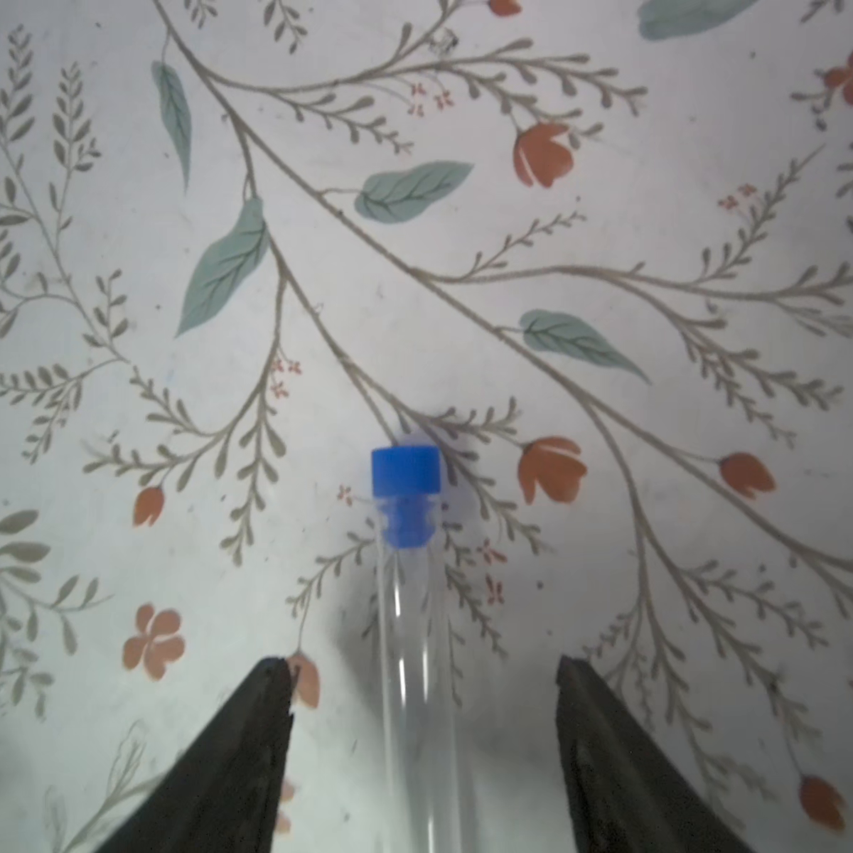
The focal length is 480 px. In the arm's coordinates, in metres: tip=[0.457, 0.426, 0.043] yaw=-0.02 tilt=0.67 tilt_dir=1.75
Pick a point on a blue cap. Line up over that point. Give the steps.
Blue cap: pixel (406, 469)
Where the gripper would land: (427, 662)
Offset right in the picture ≈ -0.003 m
Offset up in the picture ≈ 0.040 m
Picture right, in the arm's axes = (cos(yaw), sin(yaw)) = (cos(-0.02), sin(-0.02)) = (1.000, -0.020)
Picture up, in the arm's axes = (-sin(yaw), cos(yaw)) = (0.020, 1.000)
Move = offset right × picture right + offset up × picture up = -0.003 × (1.000, -0.020) + 0.040 × (0.020, 1.000) = (-0.002, 0.040) m
New position = tip + move = (0.457, 0.426) + (-0.002, 0.040) = (0.455, 0.466) m
Length of the move = √((-0.002)² + 0.040²) = 0.040 m
Lined up before moving (within 0.02 m)? 0.040 ≥ 0.02, so no
